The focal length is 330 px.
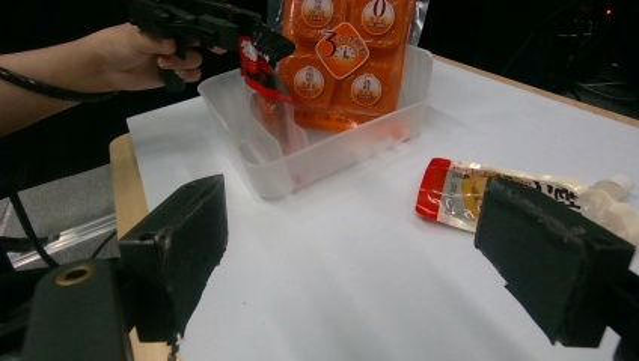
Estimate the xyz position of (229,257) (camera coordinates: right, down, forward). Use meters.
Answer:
(-0.078, 0.068, 0.286)

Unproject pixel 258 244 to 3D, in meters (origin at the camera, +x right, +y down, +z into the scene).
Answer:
(-0.054, 0.058, 0.294)

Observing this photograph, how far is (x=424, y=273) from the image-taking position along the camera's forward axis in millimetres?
253

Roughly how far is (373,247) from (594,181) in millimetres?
222

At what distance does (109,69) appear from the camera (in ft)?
1.161

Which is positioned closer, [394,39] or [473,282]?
[473,282]

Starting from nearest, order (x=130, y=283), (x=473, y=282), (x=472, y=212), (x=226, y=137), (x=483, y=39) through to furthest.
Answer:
(x=130, y=283) < (x=473, y=282) < (x=472, y=212) < (x=226, y=137) < (x=483, y=39)

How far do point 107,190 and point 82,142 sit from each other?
24.6 cm

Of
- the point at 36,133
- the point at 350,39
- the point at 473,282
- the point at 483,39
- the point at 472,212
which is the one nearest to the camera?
the point at 473,282

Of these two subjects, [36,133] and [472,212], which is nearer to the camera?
[472,212]

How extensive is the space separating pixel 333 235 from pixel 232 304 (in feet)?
0.331

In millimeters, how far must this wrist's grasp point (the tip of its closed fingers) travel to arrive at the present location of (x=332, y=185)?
231

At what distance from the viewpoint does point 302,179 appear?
1.095 feet

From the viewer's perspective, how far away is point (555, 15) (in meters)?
1.257

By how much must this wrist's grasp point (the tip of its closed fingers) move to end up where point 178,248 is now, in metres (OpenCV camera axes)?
(-0.038, 0.008, -0.045)

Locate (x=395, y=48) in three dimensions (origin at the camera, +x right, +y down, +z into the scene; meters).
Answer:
(0.088, -0.150, 0.372)

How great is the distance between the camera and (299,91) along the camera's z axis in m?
0.390

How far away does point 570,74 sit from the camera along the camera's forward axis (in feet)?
5.255

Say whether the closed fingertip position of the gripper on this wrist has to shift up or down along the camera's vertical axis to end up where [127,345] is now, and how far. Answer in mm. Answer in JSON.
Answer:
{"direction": "down", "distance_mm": 17}

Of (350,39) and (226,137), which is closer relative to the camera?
(226,137)

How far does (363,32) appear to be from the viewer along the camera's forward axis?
0.368 meters

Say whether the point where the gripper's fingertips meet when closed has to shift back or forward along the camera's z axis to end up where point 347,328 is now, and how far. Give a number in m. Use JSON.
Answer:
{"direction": "forward", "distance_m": 0.114}

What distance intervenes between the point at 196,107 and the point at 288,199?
0.952 ft

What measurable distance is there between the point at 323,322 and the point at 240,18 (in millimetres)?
288

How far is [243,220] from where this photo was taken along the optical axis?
32.0 centimetres

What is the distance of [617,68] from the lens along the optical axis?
1.645m

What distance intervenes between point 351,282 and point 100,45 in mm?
345
